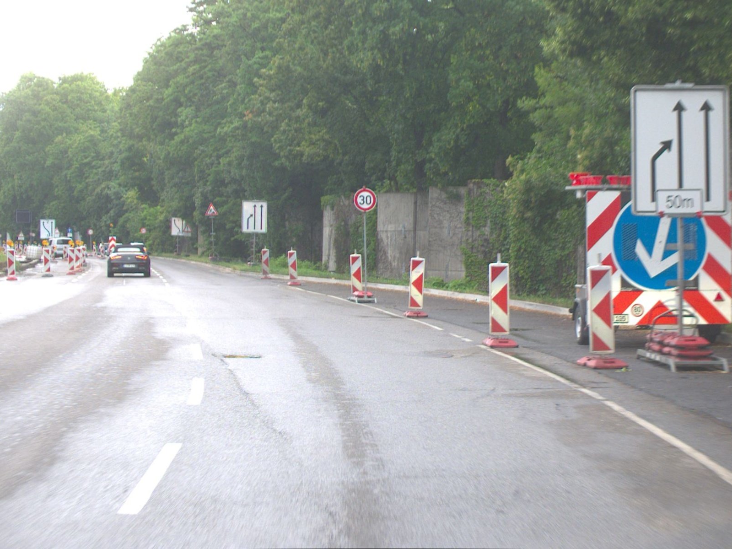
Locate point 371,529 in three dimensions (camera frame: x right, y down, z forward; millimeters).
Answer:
(28, 1355, 8395)

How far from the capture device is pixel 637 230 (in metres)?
23.2

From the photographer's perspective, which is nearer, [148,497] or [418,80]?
[148,497]

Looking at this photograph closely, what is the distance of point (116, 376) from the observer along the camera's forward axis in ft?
57.1

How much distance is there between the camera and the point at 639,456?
11217mm

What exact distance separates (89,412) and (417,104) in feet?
143

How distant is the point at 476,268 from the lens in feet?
184

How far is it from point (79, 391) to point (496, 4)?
134 ft

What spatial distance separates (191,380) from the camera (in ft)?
56.8

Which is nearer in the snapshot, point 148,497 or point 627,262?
point 148,497

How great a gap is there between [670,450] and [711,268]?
40.1 feet

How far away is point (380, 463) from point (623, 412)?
397cm

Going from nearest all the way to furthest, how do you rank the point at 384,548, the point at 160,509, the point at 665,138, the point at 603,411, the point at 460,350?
the point at 384,548
the point at 160,509
the point at 603,411
the point at 665,138
the point at 460,350

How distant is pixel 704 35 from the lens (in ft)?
91.5

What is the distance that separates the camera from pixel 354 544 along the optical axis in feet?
26.4

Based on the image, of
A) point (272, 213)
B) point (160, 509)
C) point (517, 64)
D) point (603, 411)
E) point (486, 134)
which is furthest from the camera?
point (272, 213)

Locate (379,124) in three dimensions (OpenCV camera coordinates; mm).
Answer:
(527, -5878, 61634)

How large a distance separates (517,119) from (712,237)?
122 ft

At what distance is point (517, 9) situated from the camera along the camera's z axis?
56.7m

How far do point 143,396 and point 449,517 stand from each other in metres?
7.09

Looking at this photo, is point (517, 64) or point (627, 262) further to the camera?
point (517, 64)

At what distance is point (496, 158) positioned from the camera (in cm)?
5858

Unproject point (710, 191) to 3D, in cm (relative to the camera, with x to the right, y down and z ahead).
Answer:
(431, -104, 1961)
